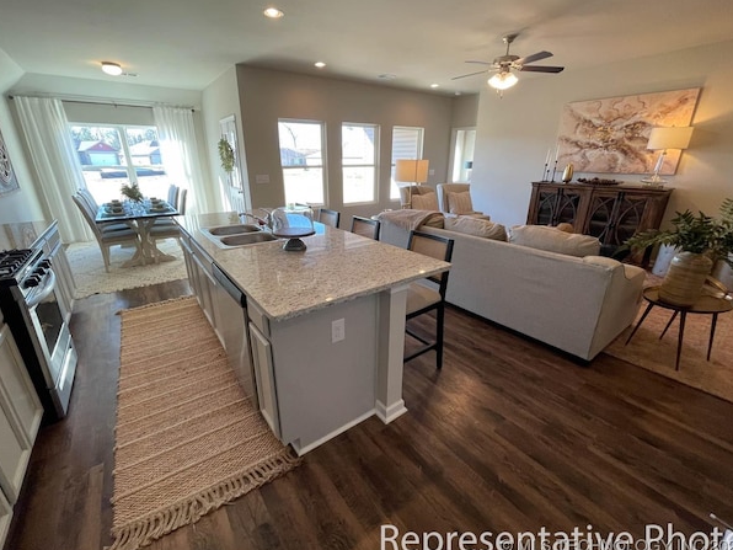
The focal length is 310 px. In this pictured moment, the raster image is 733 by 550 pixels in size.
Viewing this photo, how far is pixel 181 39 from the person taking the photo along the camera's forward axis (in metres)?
3.15

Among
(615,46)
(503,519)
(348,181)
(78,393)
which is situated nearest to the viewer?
(503,519)

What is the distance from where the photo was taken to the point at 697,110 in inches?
149

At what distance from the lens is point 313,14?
8.79ft

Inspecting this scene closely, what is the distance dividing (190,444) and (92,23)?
3.75 meters

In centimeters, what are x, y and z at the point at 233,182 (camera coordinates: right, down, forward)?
(-226, -156, 513)

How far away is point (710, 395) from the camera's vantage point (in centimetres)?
204

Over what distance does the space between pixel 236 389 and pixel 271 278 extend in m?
0.96

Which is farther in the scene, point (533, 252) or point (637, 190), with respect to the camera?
point (637, 190)

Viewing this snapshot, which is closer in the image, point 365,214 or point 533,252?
point 533,252

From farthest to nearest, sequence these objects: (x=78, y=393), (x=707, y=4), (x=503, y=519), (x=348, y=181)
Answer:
(x=348, y=181) → (x=707, y=4) → (x=78, y=393) → (x=503, y=519)

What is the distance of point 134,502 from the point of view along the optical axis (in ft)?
4.47

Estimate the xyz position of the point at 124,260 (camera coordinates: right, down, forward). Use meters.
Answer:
(-3.54, -0.22, 4.42)

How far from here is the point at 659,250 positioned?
4172 millimetres

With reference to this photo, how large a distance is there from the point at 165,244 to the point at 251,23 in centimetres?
397

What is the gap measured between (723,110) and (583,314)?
3.67 meters

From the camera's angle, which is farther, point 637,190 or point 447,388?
point 637,190

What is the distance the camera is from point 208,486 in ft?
4.69

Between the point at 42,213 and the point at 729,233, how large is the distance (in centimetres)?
805

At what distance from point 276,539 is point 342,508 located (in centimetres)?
29

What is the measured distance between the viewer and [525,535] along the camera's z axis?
1.31 metres

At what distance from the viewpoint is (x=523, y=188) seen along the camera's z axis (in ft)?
18.1

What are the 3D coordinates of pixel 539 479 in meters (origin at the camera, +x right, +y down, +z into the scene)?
(0.81, 0.96, 1.52)
